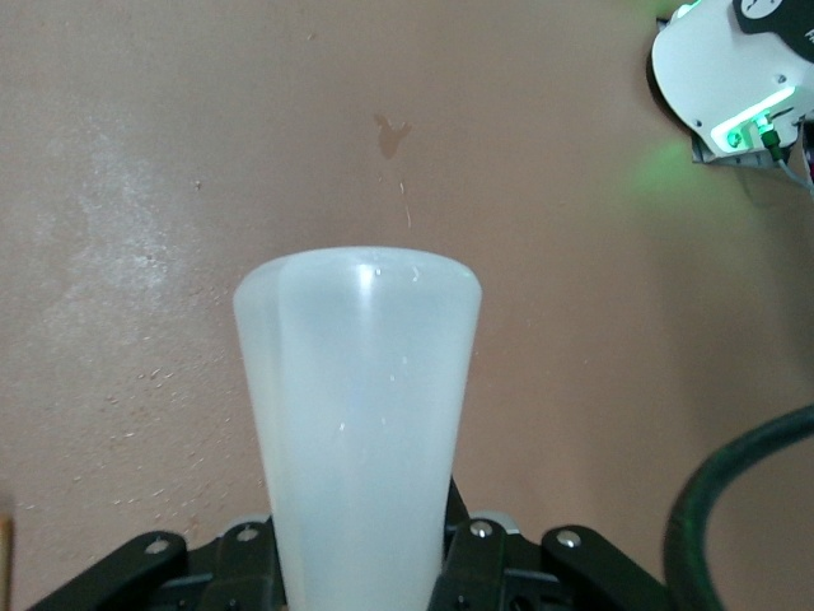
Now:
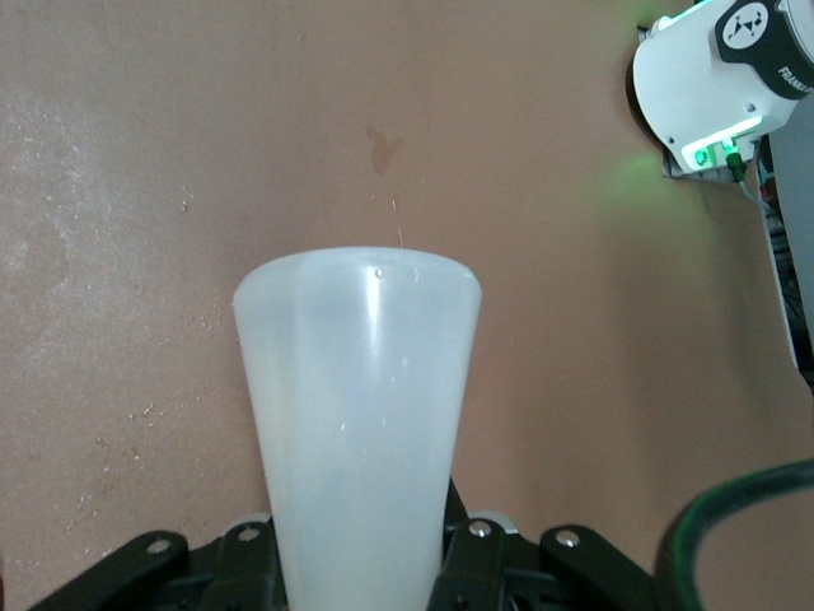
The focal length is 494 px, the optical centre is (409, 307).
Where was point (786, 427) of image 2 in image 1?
out of view
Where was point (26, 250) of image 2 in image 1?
[53, 222]
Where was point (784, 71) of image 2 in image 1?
[811, 35]
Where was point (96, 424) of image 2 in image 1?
[106, 382]
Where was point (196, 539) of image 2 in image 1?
[198, 501]
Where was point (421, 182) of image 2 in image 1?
[430, 165]
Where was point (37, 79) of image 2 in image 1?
[71, 77]
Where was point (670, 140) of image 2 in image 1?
[698, 123]
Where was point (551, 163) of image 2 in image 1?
[567, 148]
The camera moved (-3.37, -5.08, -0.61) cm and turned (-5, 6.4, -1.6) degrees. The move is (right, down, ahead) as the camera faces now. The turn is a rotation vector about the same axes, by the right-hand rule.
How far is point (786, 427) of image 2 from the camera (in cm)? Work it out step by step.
Same point in image 1: out of view, so can't triangulate
Depth by eye ≈ 60.2 cm
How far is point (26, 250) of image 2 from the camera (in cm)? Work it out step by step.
Same point in image 1: (53, 222)
Lens distortion: small
Without the rotation = (53, 222) rotated by (5, -6.4, 1.6) degrees = (-44, 154)
Disparity in y = 154 - 250 = -96 px
Pixels from centre = 154 - 307 = -153 px
Depth = (focal length × move down - pixels from centre × move ahead) / disparity = (494 × (-5.08) - (-153) × (-0.61)) / (-96) = (-2509.52 - 93.33) / (-96) = -2602.85 / (-96) = 27.1 cm
